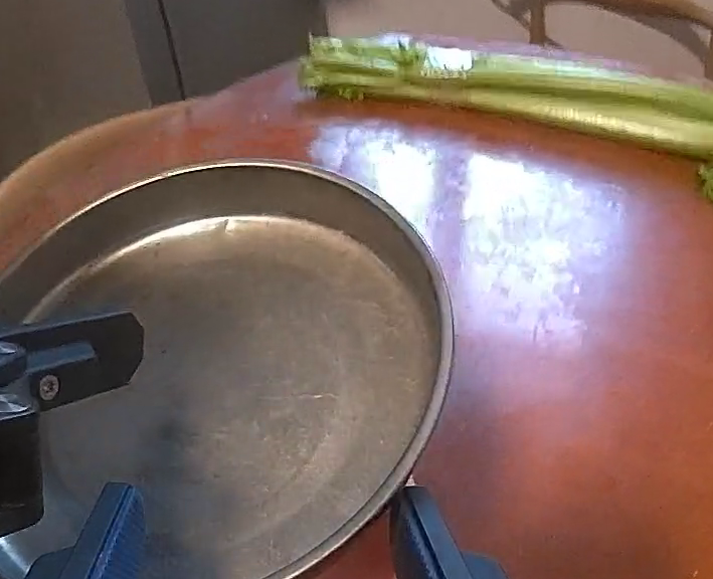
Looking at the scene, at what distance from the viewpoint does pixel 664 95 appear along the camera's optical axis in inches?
16.77

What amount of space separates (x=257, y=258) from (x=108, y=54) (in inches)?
30.19

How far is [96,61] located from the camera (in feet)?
2.664

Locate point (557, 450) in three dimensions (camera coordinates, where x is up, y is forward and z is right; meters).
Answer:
(-0.066, 0.248, 0.087)

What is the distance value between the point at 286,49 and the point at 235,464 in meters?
1.192

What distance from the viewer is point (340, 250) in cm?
18.0

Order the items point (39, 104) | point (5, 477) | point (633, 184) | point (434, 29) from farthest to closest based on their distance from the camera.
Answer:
point (434, 29) > point (39, 104) > point (633, 184) > point (5, 477)

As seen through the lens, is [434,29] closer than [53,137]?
No

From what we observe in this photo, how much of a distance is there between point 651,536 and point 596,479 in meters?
0.034

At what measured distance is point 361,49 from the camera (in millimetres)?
524

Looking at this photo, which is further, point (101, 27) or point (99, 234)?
point (101, 27)

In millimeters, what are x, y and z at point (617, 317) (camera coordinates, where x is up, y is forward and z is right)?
(-12, 307, 139)

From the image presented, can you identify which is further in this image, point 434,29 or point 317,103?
point 434,29

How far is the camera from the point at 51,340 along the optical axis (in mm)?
119

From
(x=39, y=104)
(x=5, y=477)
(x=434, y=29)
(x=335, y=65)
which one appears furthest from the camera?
(x=434, y=29)

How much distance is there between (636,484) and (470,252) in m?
0.167

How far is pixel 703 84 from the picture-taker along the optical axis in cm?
57.8

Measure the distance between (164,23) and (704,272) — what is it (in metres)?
0.791

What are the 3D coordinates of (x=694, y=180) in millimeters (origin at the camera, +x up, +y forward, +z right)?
(84, 412, 255)

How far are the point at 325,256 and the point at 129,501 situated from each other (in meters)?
0.096

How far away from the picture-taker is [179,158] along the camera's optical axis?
1.551ft

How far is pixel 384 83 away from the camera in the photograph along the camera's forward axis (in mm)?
513

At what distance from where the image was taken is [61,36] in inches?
31.49
